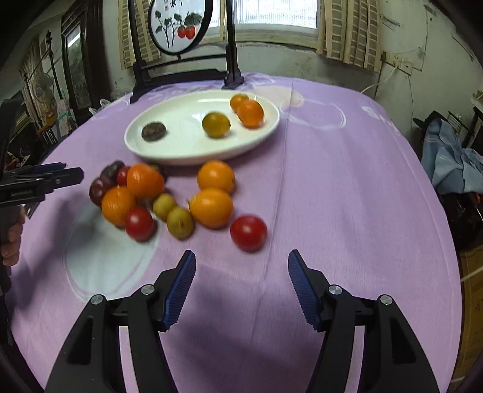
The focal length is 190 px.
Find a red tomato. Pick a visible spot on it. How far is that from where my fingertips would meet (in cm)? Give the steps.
Where the fingertips would meet: at (244, 257), depth ≈ 12.9 cm
Red tomato: at (248, 233), depth ≈ 14.4 cm
Ahead = object depth - fingertip depth = 14.4 - 12.9 = 1.5 cm
Right of the fingertips ≈ 0.4 cm
Down from the fingertips ≈ -1.5 cm
Total distance = sqrt(ahead^2 + right^2 + down^2) = sqrt(1.5^2 + 0.4^2 + (-1.5)^2) = 2.2 cm
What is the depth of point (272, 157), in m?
0.236
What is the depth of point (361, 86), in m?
0.740
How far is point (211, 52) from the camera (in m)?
0.845
